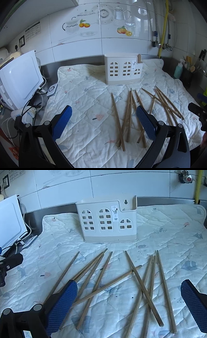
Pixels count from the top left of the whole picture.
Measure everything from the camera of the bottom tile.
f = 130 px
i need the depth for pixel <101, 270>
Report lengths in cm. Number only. 32.2
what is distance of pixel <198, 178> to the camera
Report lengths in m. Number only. 0.329
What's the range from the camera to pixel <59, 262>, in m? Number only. 0.378
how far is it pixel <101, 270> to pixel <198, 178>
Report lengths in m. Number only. 0.503
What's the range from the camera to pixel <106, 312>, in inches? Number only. 8.8
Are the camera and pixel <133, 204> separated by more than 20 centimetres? yep
